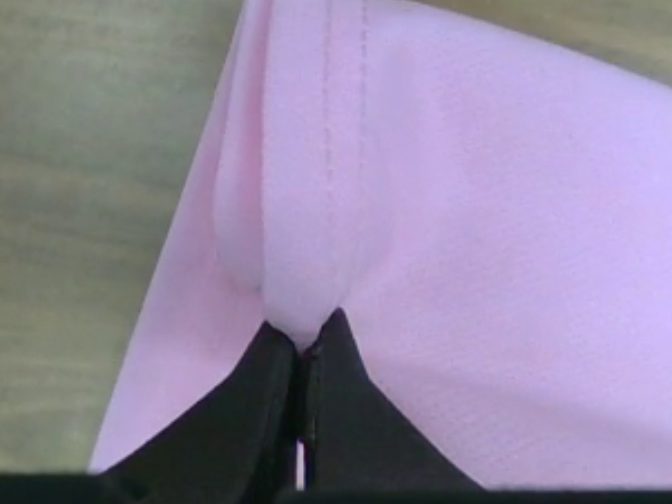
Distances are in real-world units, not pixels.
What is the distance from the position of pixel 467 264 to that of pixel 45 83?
0.315 feet

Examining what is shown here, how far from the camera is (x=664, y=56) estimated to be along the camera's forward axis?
183 millimetres

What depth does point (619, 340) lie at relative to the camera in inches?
7.46

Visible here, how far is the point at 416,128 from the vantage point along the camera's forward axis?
178 mm

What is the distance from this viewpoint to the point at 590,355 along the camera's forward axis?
0.19 metres

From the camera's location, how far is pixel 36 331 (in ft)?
0.63

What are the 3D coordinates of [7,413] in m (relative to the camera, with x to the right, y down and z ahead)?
(-0.072, 0.036, 0.195)

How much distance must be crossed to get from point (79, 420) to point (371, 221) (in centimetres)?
7.9

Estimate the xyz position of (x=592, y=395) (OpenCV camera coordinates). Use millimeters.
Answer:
(56, 31, 192)

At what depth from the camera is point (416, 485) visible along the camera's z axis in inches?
3.06

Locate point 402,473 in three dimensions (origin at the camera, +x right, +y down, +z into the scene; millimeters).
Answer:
(6, 20, 80)

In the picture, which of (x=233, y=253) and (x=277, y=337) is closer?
(x=277, y=337)

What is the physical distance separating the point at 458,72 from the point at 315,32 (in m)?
0.03

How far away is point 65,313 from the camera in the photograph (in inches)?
7.50

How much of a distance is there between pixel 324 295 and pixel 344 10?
5.9 cm

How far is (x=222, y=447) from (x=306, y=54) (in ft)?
0.34

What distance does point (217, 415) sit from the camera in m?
0.10

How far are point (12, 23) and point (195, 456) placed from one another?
0.13m

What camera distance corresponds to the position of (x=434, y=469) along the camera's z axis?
0.268 feet

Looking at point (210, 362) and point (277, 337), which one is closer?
point (277, 337)

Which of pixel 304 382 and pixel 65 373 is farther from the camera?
pixel 65 373
